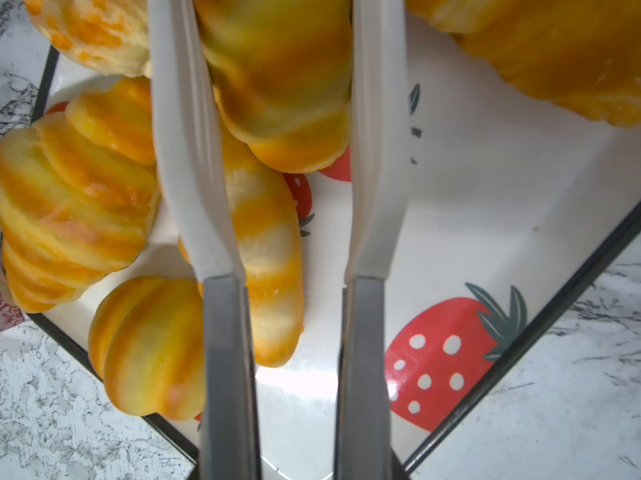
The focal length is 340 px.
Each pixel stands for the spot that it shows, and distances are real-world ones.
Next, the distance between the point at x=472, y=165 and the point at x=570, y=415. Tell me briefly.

About 117 mm apart.

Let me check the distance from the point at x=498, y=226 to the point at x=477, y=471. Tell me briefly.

Somewhere around 118 mm.

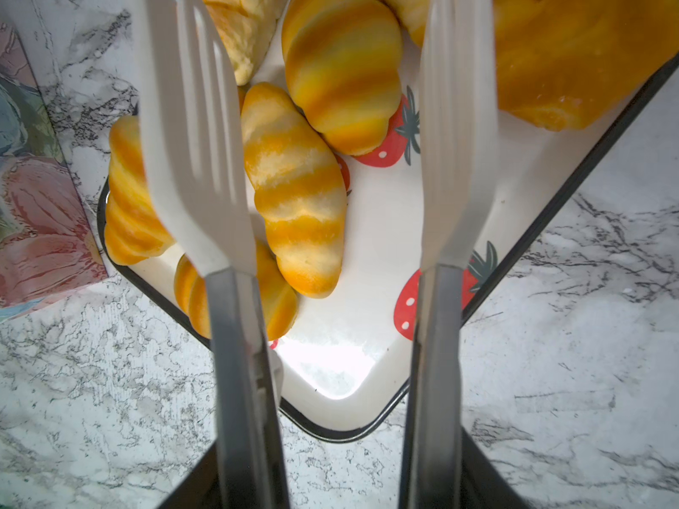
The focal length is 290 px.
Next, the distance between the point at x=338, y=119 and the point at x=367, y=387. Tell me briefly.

About 173 mm apart.

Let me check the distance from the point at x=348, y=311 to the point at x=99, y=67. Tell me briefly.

Somewhere around 268 mm.

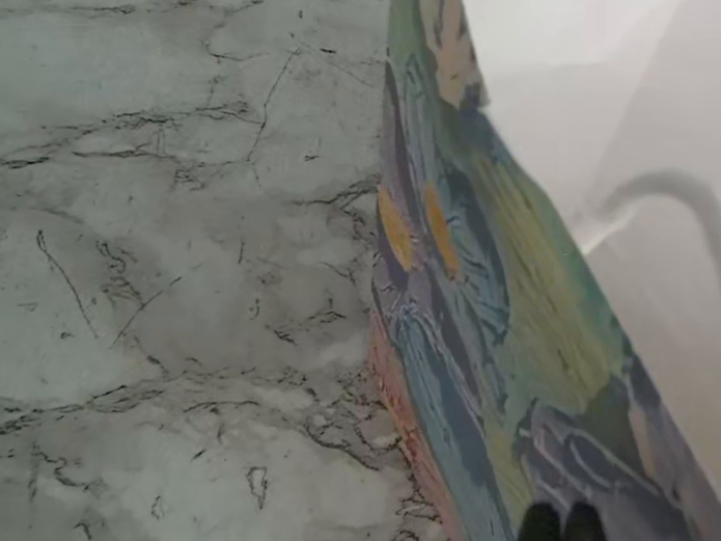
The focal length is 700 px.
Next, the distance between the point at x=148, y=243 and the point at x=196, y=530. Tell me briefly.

About 123 mm apart.

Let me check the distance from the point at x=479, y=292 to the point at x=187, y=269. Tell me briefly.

Somewhere around 268 mm.

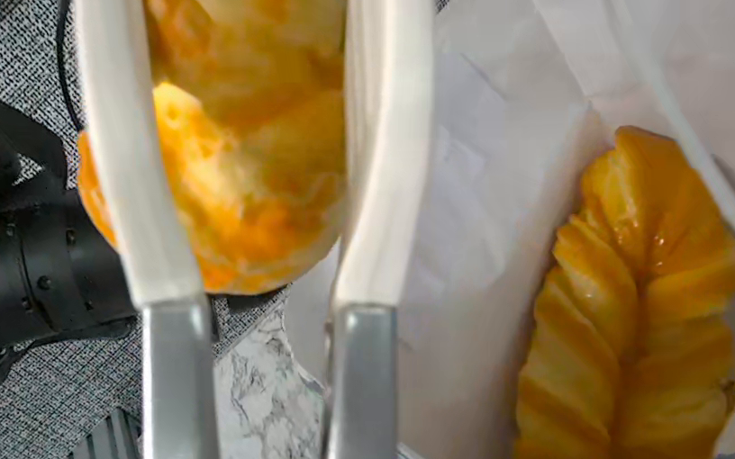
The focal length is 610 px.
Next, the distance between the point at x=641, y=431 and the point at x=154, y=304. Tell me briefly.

About 272 mm apart.

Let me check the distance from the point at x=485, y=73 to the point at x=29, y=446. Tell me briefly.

Somewhere around 613 mm.

